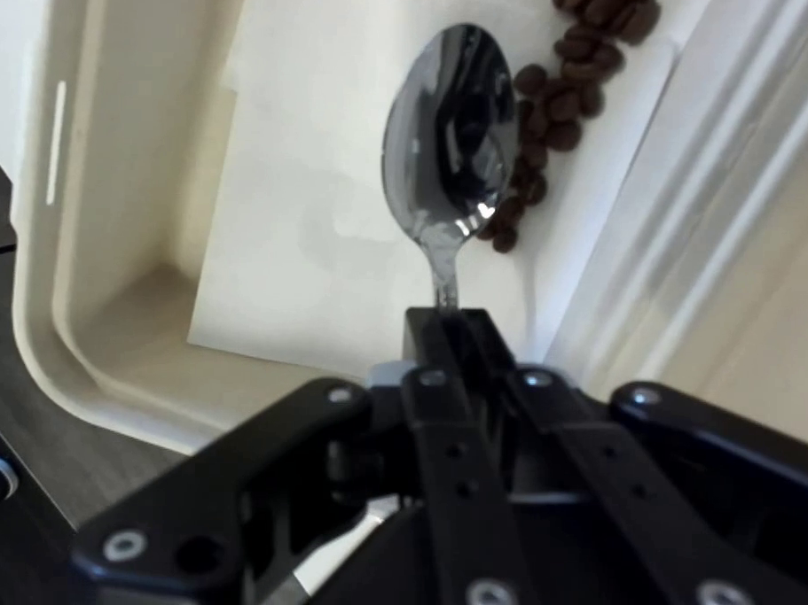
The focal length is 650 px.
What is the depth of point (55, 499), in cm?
161.5
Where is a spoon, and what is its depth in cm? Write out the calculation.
Location: (451, 125)
Endpoints: (423, 250), (479, 27)
Span in the image = sqrt((479 - 423)^2 + (250 - 27)^2) = 230 px
Actual span ≈ 5.5 cm
Depth = focal length * actual span / span in the image = 650 * 5.5 / 230 = 15.5 cm
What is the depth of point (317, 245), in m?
0.212
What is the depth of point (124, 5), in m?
0.166
